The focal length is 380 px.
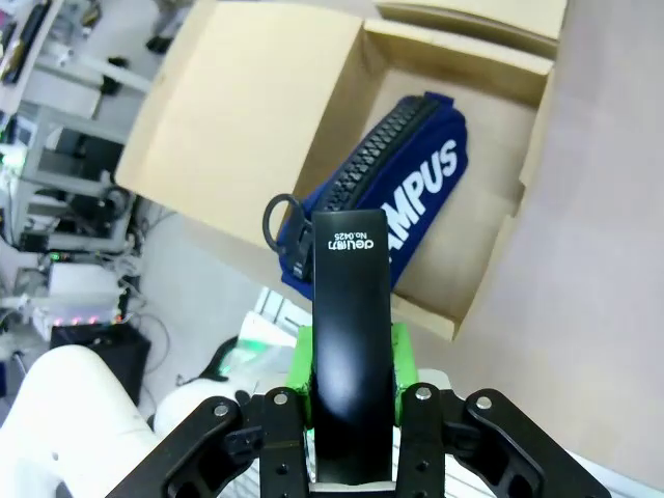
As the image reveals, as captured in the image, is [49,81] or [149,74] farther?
[49,81]

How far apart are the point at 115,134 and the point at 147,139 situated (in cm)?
143.4

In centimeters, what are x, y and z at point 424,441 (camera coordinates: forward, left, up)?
(8.7, -2.4, -4.7)

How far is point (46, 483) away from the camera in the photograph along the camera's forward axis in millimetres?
231

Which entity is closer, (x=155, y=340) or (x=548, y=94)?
(x=548, y=94)

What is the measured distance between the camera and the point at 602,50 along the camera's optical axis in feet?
0.942

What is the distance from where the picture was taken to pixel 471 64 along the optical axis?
0.293m

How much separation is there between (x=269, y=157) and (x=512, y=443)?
308 mm

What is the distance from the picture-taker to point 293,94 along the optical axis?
12.94 inches

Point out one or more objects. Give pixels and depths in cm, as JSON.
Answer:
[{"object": "navy zip pouch", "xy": [420, 197], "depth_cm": 31.3}, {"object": "open cardboard box", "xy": [259, 114], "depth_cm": 33.6}, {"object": "black stapler", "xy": [353, 300], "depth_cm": 12.6}]

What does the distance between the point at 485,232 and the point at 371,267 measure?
0.256 metres

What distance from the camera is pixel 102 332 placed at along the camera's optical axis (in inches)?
63.32

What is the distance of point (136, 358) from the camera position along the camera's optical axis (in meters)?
1.691

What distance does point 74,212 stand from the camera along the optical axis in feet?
5.155

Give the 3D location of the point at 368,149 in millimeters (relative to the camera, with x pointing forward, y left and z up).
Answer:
(252, -25, 73)

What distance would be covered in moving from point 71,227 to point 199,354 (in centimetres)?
91.1

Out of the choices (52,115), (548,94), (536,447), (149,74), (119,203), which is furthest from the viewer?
(149,74)

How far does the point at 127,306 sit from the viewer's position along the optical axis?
75.18 inches
